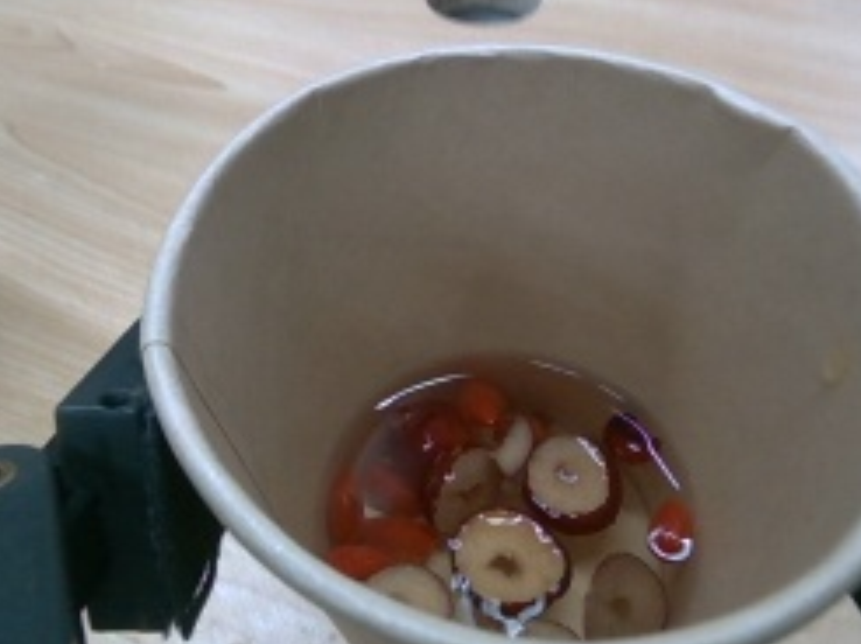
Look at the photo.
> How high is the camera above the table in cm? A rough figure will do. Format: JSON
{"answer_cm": 16}
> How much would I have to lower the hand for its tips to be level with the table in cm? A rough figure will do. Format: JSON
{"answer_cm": 7}
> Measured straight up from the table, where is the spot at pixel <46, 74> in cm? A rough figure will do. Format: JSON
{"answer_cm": 0}
